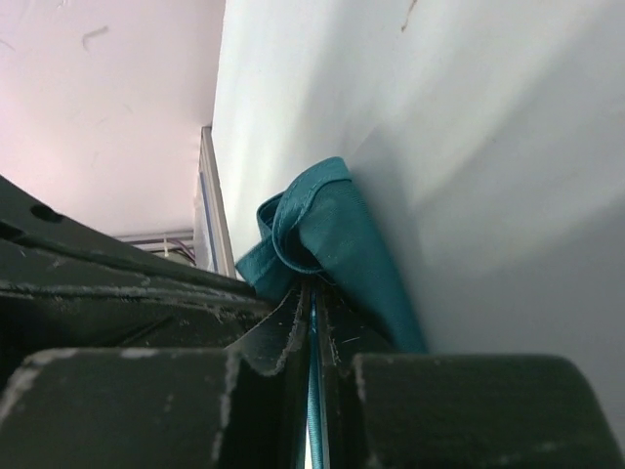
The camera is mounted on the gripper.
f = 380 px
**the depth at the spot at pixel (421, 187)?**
127 mm.

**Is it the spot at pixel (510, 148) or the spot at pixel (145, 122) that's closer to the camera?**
The spot at pixel (510, 148).

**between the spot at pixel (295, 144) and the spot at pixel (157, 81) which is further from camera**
The spot at pixel (157, 81).

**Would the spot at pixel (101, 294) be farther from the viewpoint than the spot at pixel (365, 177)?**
Nope.

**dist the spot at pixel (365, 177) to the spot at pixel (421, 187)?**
35 mm.

